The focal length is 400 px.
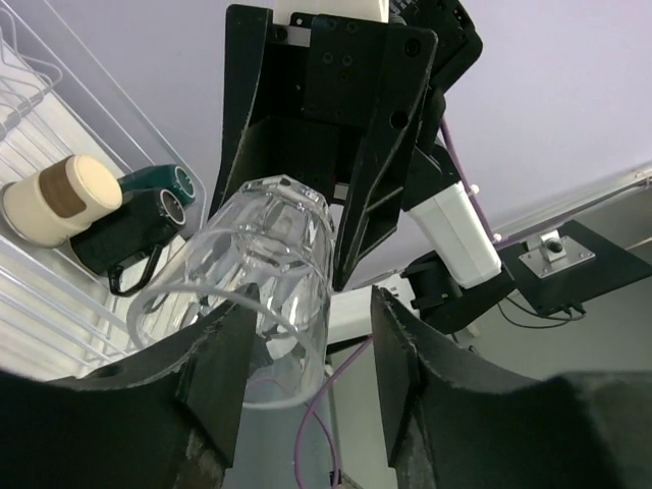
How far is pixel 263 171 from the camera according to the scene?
21.4 centimetres

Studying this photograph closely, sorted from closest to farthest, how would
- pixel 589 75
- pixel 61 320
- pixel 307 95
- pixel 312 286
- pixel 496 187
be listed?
pixel 312 286, pixel 307 95, pixel 61 320, pixel 589 75, pixel 496 187

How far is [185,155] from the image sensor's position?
68.9 centimetres

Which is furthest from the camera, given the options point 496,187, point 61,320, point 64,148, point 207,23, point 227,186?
point 496,187

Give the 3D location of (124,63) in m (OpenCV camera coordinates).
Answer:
(-0.314, -0.279, 0.595)

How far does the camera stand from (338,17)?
7.33 inches

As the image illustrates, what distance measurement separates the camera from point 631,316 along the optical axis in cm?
273.8

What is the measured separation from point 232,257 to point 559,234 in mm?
946

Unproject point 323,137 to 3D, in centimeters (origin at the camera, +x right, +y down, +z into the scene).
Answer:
(-0.5, -5.9, 21.3)

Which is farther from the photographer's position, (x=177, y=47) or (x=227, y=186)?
(x=177, y=47)

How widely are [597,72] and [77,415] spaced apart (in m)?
0.832

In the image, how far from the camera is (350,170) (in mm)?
223

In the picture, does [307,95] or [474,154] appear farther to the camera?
[474,154]

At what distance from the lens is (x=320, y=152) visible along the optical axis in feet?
0.714

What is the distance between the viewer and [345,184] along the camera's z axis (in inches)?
8.93

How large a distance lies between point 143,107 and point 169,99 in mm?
45

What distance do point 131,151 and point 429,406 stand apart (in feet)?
2.295

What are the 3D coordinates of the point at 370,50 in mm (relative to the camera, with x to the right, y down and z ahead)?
(18, -94, 188)

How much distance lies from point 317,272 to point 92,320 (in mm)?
426

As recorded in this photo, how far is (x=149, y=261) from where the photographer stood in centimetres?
47.9

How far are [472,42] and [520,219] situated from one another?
2.120ft

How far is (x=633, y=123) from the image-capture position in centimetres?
72.5
